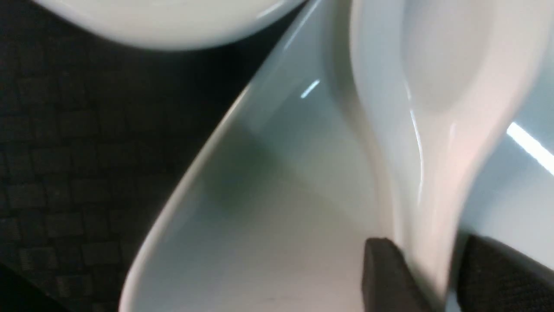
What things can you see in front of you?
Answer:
white spoon, white dishes, dark patterned surface, gripper fingers
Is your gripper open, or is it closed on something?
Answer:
closed on a handle
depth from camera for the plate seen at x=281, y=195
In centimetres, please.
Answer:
The camera is 13 centimetres from the plate seen at x=281, y=195.
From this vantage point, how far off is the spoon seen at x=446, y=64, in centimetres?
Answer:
Estimated at 12 centimetres.
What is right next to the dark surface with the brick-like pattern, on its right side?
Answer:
a white dish
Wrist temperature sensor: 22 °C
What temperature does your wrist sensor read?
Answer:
My wrist temperature sensor reads 22 °C.
